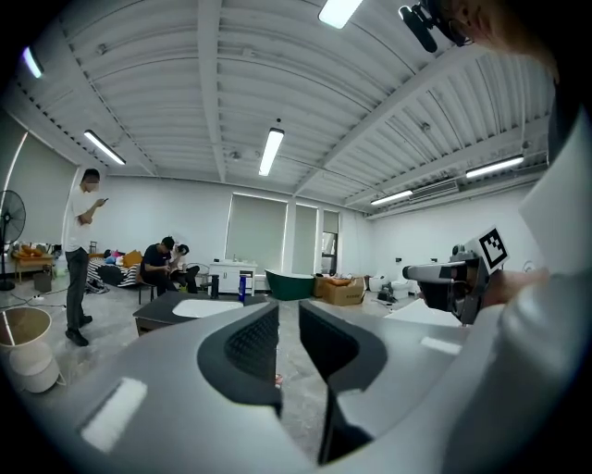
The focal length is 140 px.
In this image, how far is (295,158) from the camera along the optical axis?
2.61 m

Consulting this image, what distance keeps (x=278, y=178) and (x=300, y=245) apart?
2.04 m

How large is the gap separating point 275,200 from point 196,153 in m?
2.36

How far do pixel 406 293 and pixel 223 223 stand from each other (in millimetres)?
5598

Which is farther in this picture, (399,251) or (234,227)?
(399,251)

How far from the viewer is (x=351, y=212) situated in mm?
4908

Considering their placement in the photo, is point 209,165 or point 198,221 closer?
point 209,165

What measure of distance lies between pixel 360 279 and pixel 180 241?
14.875ft

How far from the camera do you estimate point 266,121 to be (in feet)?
5.53

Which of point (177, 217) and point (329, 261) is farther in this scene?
point (329, 261)

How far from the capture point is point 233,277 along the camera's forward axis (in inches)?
111.93

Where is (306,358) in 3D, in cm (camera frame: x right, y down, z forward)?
(13.2, 139.3, 126.8)

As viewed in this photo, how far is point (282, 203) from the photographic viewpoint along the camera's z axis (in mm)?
4118

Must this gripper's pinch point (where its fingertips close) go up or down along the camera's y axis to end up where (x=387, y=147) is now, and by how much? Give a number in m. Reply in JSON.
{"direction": "up", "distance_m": 1.596}

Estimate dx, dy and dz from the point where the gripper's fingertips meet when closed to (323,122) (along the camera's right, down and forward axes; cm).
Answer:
(40.0, -167.9, 155.7)

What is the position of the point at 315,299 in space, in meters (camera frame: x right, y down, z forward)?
(0.535, 1.642, 3.360)

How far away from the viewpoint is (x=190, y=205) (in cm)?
308.1

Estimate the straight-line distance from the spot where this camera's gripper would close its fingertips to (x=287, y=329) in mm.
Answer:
2281

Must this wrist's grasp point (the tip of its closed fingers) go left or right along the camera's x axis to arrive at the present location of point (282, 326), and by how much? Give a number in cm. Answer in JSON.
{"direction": "left", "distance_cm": 20.4}

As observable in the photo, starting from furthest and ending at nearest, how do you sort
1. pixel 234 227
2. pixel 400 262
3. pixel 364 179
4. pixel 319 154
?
pixel 400 262
pixel 234 227
pixel 364 179
pixel 319 154

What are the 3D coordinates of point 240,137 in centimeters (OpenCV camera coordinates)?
(-91.2, -165.9, 199.0)

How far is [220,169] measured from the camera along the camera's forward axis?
8.693ft

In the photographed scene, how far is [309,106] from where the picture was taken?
55.82 inches

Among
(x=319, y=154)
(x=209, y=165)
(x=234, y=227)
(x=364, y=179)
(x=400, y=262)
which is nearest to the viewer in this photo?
(x=319, y=154)

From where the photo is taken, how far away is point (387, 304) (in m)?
2.93

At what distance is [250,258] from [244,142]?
275.5cm

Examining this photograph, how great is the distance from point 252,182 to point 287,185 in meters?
0.95
